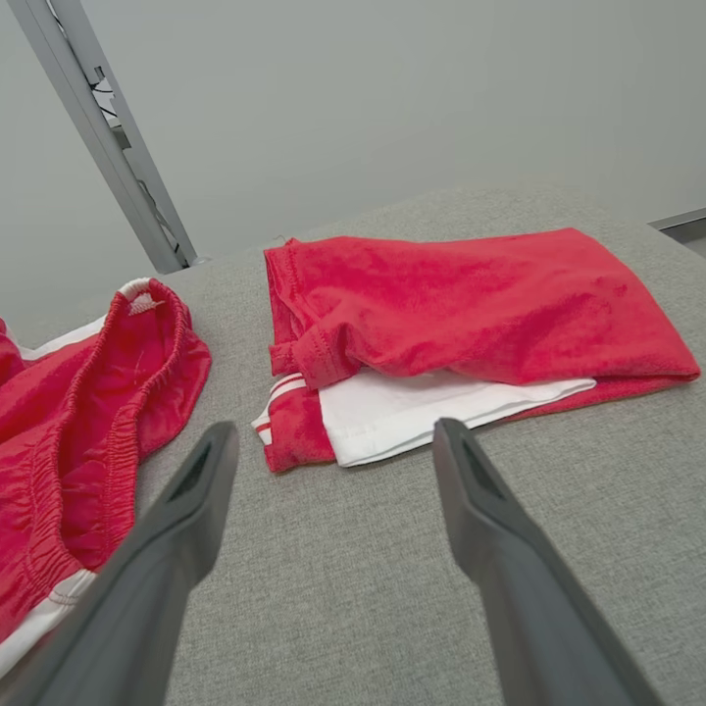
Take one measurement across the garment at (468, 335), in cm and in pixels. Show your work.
Real size ≈ 20.2 cm
Edge pixels: (271, 358), (663, 313)
Apparent size = √((663 − 271)² + (358 − 313)²) = 395 px
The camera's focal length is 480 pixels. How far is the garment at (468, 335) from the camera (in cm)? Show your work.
Depth = focal length × real size ÷ apparent size = 480 × 20.2 ÷ 395 = 24.5 cm
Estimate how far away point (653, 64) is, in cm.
66.3
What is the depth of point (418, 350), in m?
0.231
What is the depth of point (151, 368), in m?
0.283
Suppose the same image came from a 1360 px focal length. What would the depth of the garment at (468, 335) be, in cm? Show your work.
Depth = focal length × real size ÷ apparent size = 1360 × 20.2 ÷ 395 = 69.5 cm
